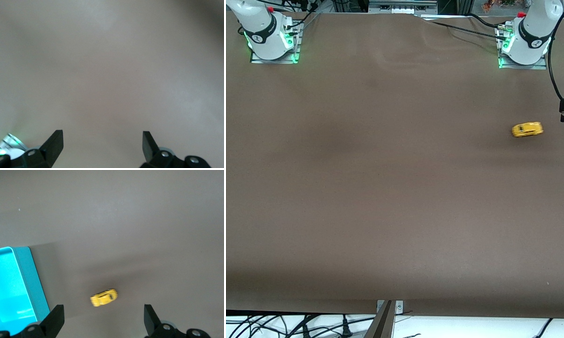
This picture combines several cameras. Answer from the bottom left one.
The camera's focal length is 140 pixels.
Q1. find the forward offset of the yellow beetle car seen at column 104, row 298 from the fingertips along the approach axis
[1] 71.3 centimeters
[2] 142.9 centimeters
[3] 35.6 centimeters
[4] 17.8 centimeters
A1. 3

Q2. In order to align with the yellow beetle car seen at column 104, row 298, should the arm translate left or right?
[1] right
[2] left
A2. 2

